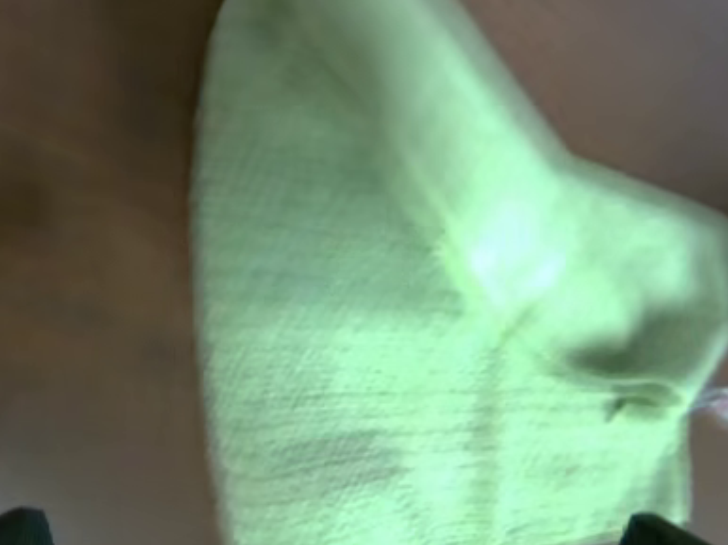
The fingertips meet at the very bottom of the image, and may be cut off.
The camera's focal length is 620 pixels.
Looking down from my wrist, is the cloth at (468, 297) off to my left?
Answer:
No
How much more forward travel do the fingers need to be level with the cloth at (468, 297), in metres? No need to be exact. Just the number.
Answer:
0.15
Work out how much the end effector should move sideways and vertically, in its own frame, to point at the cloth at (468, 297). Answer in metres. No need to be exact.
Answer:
0.05 right, 0.02 down
